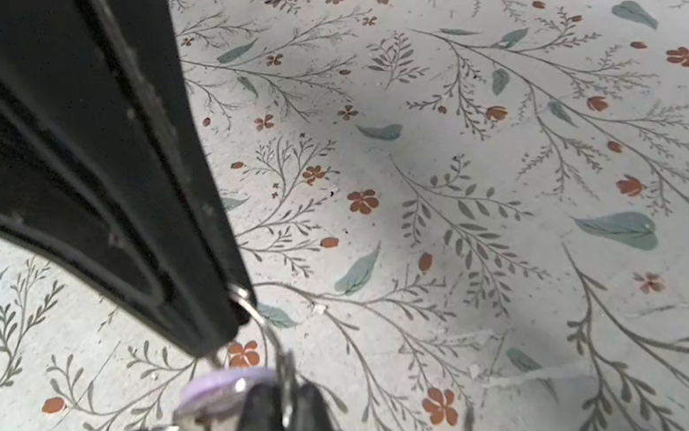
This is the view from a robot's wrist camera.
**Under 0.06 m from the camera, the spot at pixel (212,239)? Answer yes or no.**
no

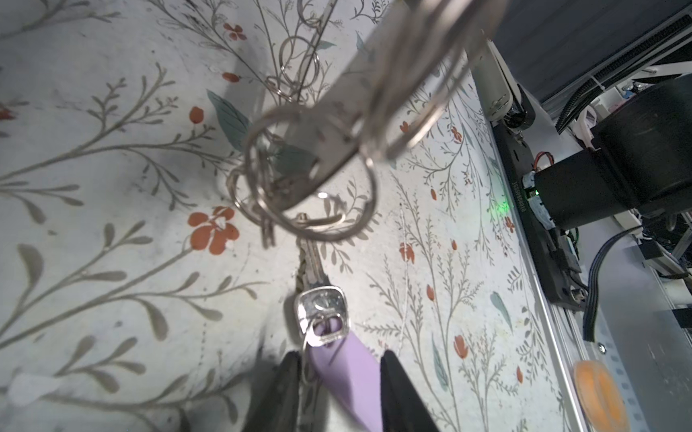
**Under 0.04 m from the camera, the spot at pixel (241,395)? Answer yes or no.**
no

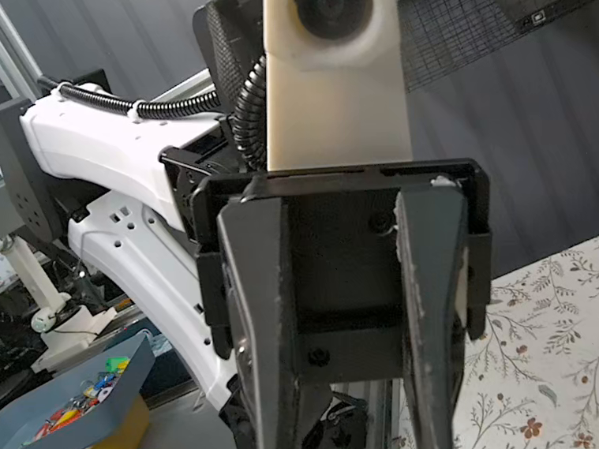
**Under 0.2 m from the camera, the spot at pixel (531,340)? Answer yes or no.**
no

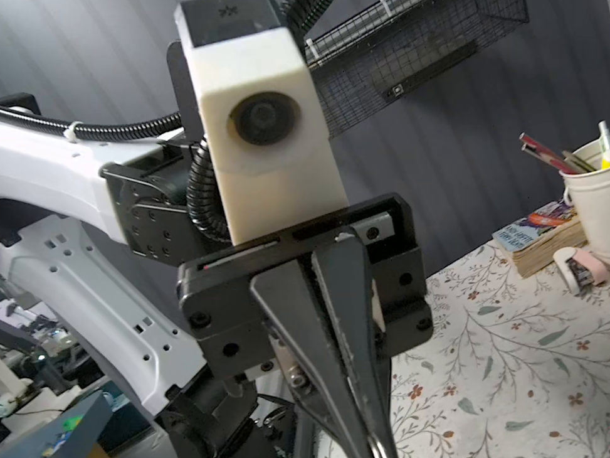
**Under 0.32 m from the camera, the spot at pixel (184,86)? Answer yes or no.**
yes

